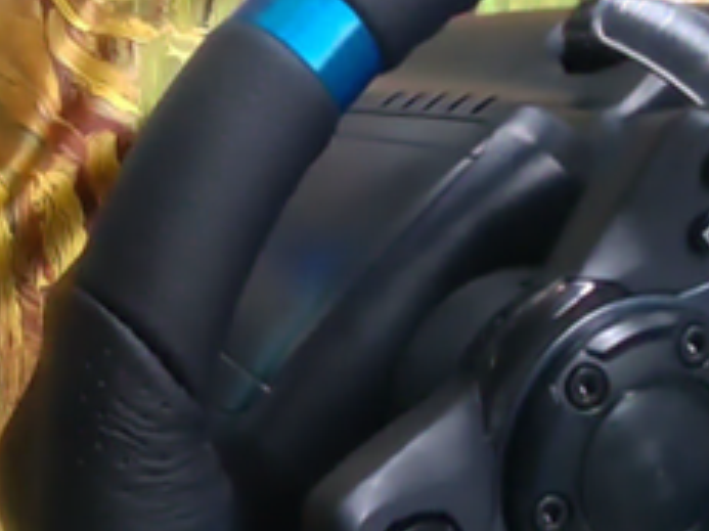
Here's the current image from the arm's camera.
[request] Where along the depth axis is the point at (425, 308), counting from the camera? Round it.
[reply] Roughly 13 in from the viewpoint.
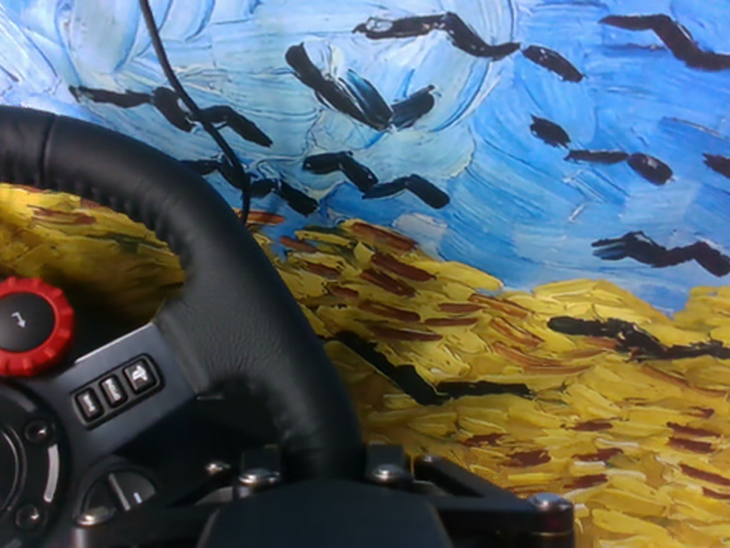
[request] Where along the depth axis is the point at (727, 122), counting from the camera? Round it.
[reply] Roughly 12 in from the viewpoint.
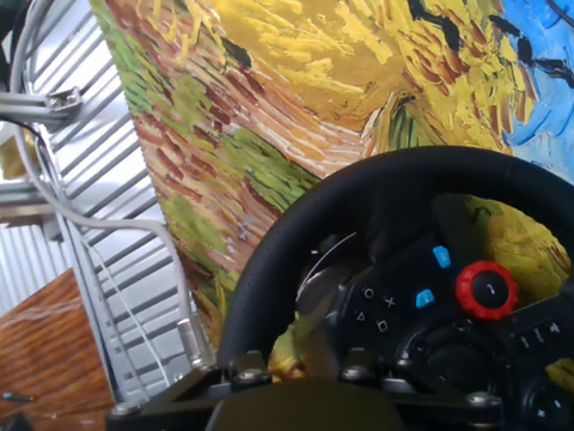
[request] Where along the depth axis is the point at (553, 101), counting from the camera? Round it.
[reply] Roughly 16 in from the viewpoint.
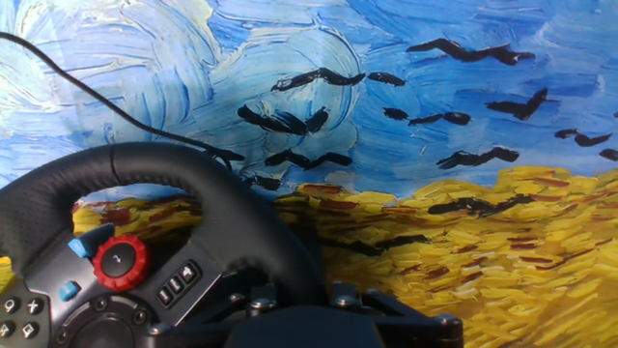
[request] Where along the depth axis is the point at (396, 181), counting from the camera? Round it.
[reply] Roughly 15 in from the viewpoint.
